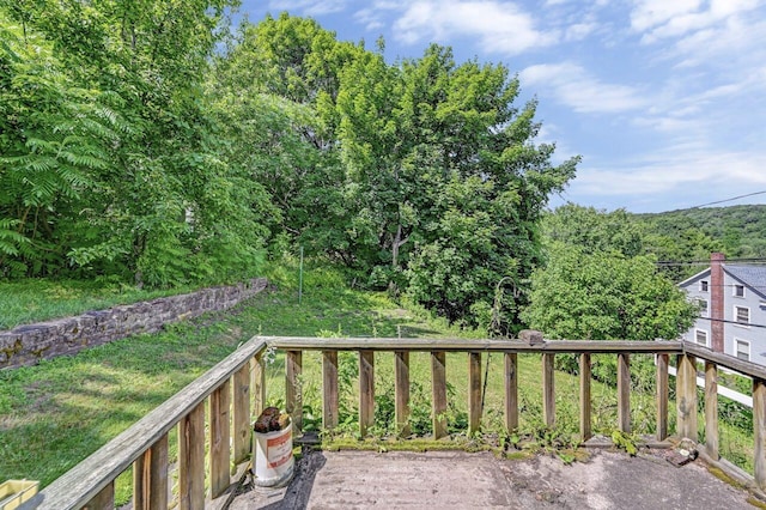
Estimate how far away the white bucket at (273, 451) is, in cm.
191.7
